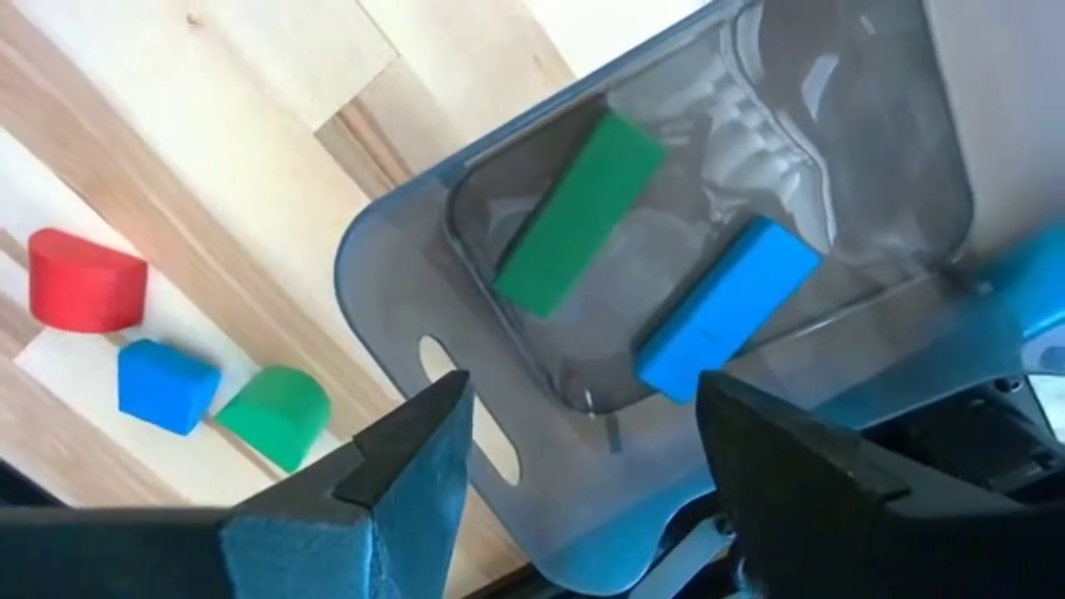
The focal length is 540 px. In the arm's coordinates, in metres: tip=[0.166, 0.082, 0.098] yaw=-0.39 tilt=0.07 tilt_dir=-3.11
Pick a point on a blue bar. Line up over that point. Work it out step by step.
Blue bar: pixel (724, 308)
Going straight down, the gripper lands at: (584, 258)
Gap right in the picture ≈ 0.052 m
Gap up in the picture ≈ -0.018 m
Picture right, in the arm's axes = (cos(yaw), sin(yaw)) = (cos(-0.39), sin(-0.39)) = (0.925, -0.380)
Picture up, in the arm's axes = (-sin(yaw), cos(yaw)) = (0.380, 0.925)
Move = gap right × picture right + gap up × picture up = 0.052 × (0.925, -0.380) + (-0.018) × (0.380, 0.925) = (0.041, -0.036) m
Goal = tip + move = (0.166, 0.082) + (0.041, -0.036) = (0.207, 0.046) m
Length of the move = √(0.041² + (-0.036)²) = 0.055 m
Already lined up (within 0.02 m)? 0.055 ≥ 0.02, so no
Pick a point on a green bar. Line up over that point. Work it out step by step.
Green bar: pixel (573, 210)
Going straight down, the gripper lands at: (584, 258)
Gap right in the picture ≈ -0.004 m
Gap up in the picture ≈ 0.019 m
Picture right, in the arm's axes = (cos(yaw), sin(yaw)) = (cos(-0.39), sin(-0.39)) = (0.925, -0.380)
Picture up, in the arm's axes = (-sin(yaw), cos(yaw)) = (0.380, 0.925)
Move = gap right × picture right + gap up × picture up = -0.004 × (0.925, -0.380) + 0.019 × (0.380, 0.925) = (0.004, 0.019) m
Goal = tip + move = (0.166, 0.082) + (0.004, 0.019) = (0.170, 0.101) m
Length of the move = √(0.004² + 0.019²) = 0.019 m
Already lined up (within 0.02 m)? 0.019 < 0.02, so yes
